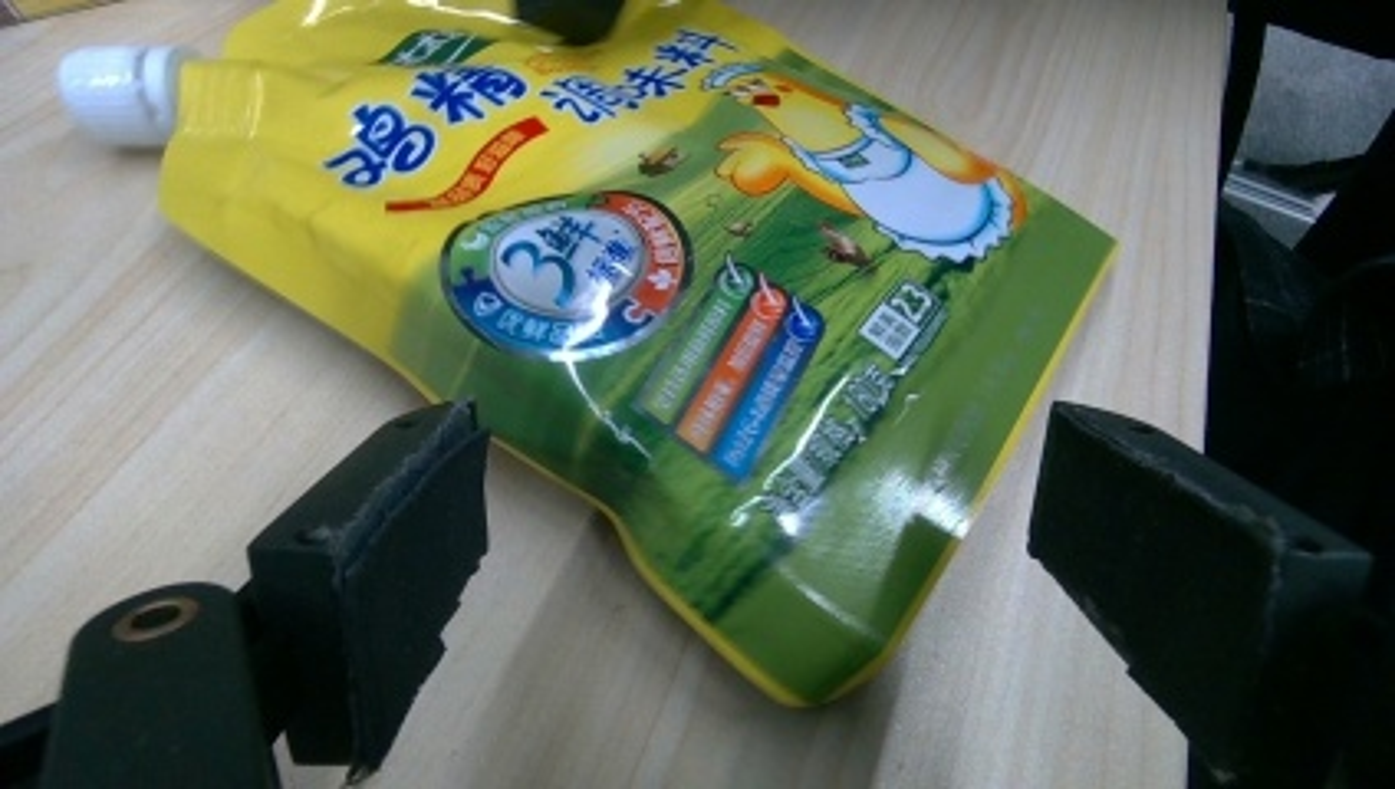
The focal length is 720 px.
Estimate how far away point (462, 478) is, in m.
0.08
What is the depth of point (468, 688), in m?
0.11
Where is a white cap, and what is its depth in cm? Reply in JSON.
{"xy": [116, 90], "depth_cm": 14.6}
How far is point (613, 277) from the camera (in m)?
0.12
